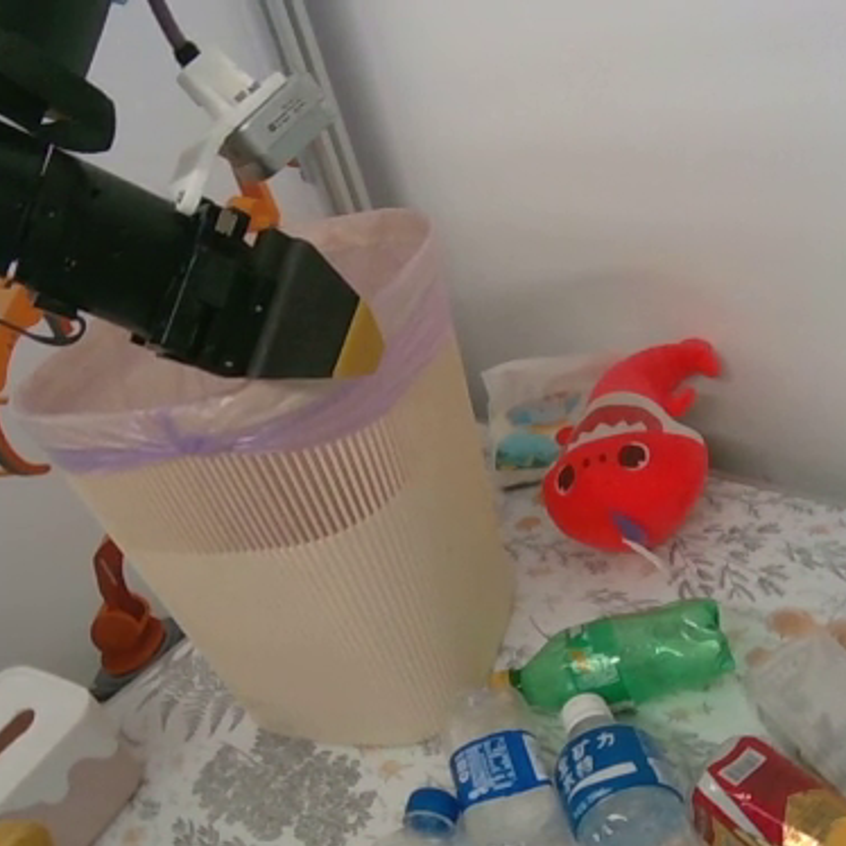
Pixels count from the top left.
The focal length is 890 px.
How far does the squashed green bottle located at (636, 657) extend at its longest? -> 13.5 cm
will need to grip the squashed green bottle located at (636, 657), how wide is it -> 5.8 cm
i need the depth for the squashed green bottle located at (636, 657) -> 56.6 cm
